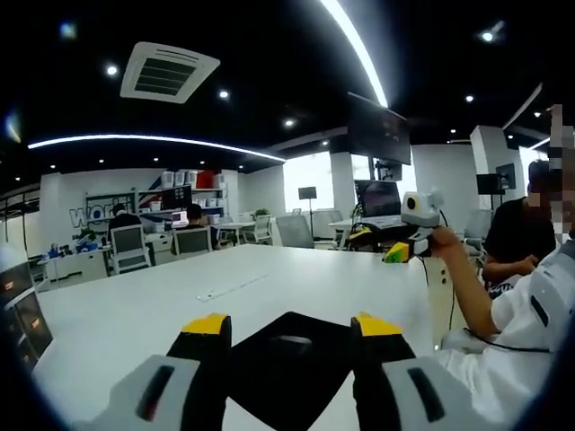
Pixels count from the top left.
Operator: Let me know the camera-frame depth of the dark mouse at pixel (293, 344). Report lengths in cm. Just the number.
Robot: 26.9
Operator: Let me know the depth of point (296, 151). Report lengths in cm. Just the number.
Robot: 543.0
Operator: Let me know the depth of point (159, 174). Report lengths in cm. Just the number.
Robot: 406.2
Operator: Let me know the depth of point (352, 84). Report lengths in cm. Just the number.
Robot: 218.6
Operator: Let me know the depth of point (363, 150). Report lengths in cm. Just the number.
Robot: 83.6
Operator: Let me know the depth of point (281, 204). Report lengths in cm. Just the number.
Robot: 609.0
